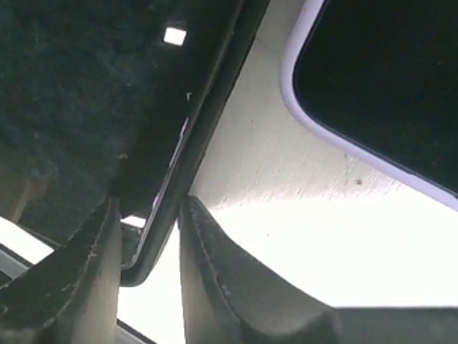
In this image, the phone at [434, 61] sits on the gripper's right.
